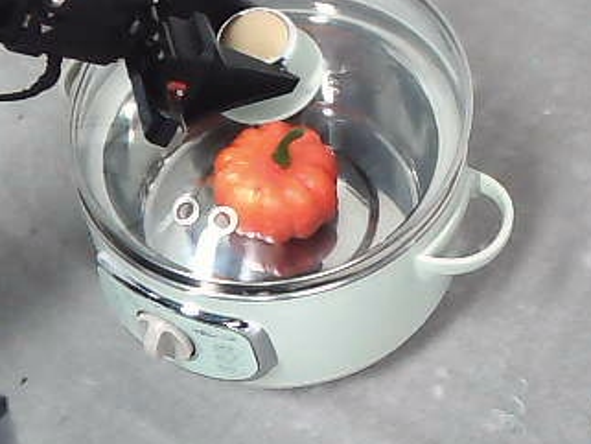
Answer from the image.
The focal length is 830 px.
1. What translation, in cm, carries the fingertip point onto the orange pumpkin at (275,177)? Express it along the camera axes: x forward, y left, z up.
(37.6, 2.0, 7.6)
2. Tell me the x, y and z of the lid as seen from the camera, in cm, with x forward, y left, z up.
(54.1, -5.3, 10.0)
